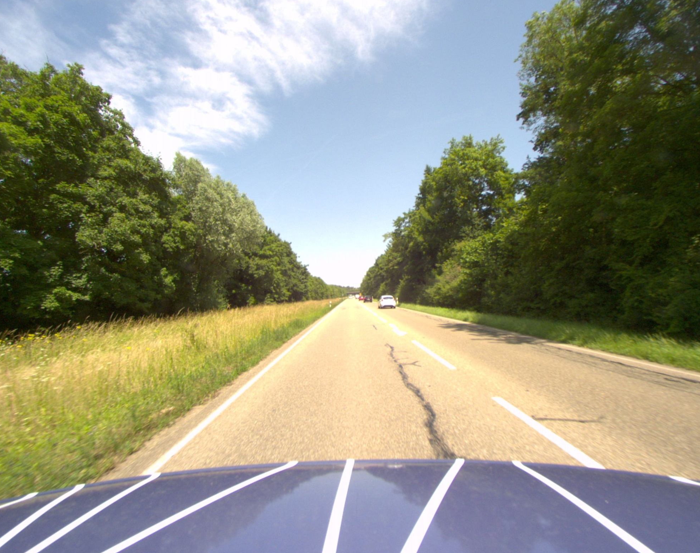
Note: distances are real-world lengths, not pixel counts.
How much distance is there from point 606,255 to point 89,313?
34.0 meters

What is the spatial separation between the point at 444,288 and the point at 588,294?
14774 mm

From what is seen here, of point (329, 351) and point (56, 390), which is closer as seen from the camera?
point (56, 390)

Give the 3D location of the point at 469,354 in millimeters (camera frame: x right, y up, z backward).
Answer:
(3192, -2067, -8460)

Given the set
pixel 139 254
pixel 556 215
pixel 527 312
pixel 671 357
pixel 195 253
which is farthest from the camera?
pixel 195 253

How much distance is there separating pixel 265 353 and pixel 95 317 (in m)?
24.0

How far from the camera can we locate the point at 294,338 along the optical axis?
1285 cm

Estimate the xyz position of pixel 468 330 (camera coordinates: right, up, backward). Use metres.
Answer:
(5.13, -2.32, -13.78)

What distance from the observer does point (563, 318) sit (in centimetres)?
1516

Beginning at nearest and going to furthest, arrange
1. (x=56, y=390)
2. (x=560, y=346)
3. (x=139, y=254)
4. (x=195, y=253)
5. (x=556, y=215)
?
(x=56, y=390) → (x=560, y=346) → (x=556, y=215) → (x=139, y=254) → (x=195, y=253)

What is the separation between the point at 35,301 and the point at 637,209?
24740 mm

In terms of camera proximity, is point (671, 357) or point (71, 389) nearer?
point (71, 389)

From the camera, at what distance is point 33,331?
20.1 metres

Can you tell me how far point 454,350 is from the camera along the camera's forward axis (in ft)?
29.6

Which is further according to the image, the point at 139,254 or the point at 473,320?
the point at 139,254

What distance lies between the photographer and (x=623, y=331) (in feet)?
39.2

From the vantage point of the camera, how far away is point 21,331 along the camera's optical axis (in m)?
19.6

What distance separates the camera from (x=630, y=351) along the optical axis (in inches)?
286

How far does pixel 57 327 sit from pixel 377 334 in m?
22.7

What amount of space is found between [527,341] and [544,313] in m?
8.02

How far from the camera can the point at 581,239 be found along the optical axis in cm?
1443

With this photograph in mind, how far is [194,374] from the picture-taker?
23.0ft

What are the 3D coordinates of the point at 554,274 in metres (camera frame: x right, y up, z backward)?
(10.30, 0.08, -16.24)
